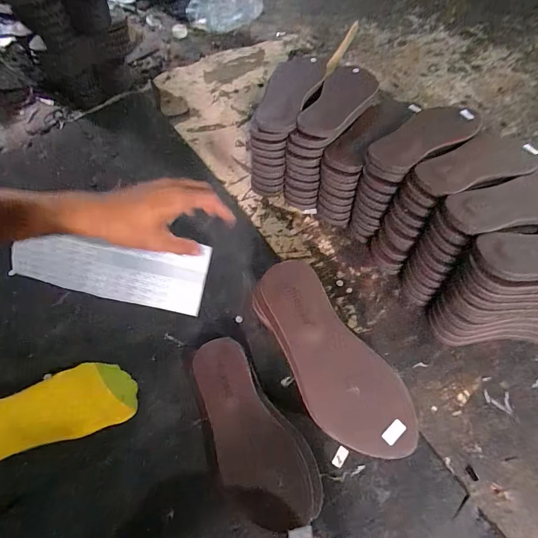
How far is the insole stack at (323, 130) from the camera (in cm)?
66.5
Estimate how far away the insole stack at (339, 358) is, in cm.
39.2
